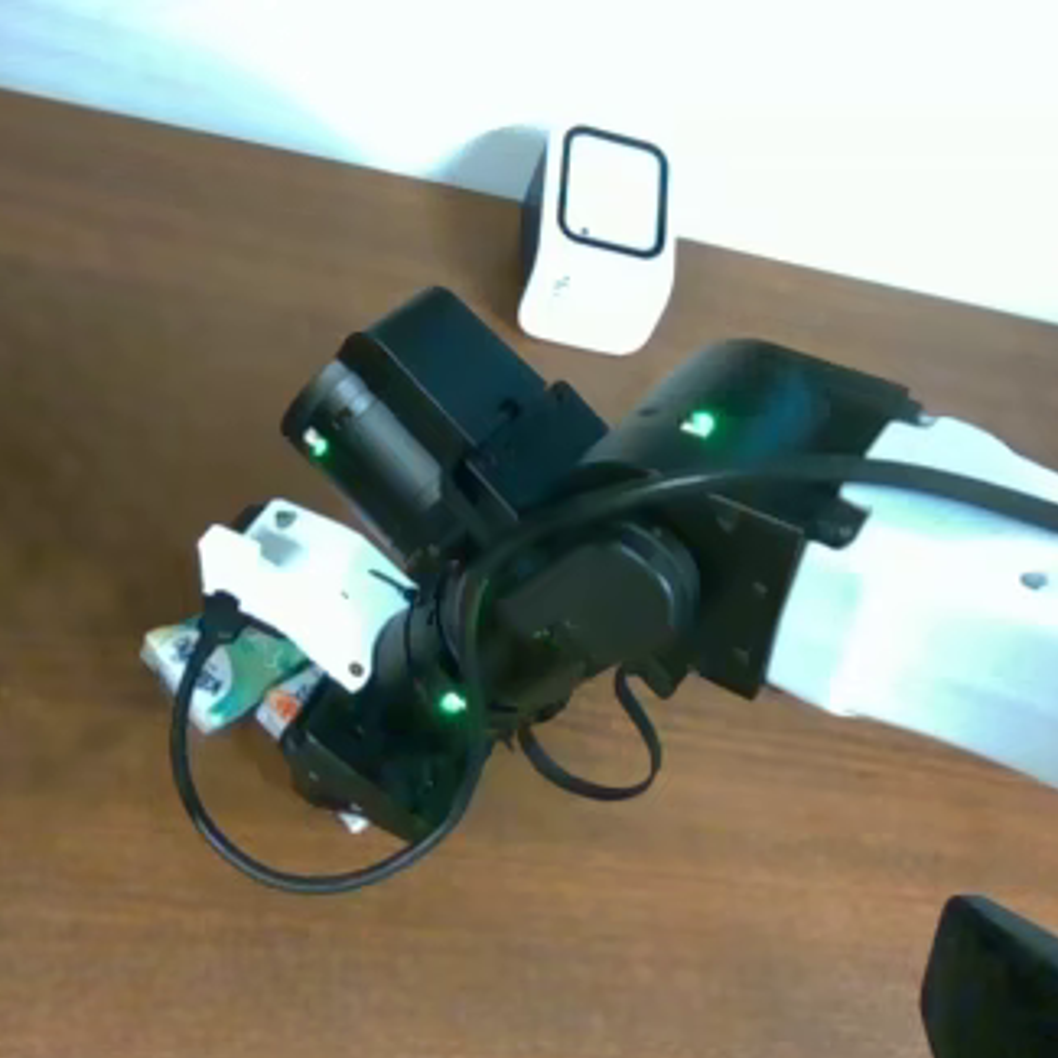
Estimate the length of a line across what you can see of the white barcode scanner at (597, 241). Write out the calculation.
True size: about 13.6 cm
Edge pixels: (589, 348), (606, 130)
Size in pixels = sqrt((606 - 589)^2 + (348 - 130)^2) = 219 px
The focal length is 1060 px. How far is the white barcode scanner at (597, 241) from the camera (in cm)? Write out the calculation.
Distance from the camera = focal length * true size / size in pixels = 1060 * 13.6 / 219 = 65.8 cm
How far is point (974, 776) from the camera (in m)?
0.600
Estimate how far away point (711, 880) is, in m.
0.525
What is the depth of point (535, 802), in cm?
52.3
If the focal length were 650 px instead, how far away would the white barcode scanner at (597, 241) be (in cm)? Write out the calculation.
Distance from the camera = focal length * true size / size in pixels = 650 * 13.6 / 219 = 40.4 cm
